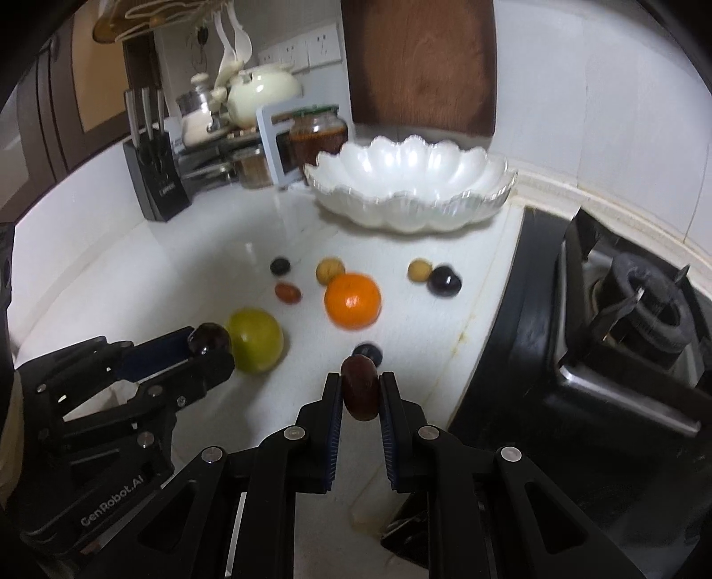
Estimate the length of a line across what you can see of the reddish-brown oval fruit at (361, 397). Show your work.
Real size ≈ 3.1 cm
Edge pixels: (357, 354), (364, 421)
Size in pixels = sqrt((364 - 357)^2 + (421 - 354)^2) = 67 px
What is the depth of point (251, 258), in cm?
31.5
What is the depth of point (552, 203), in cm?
34.9
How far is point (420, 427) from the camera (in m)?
0.082
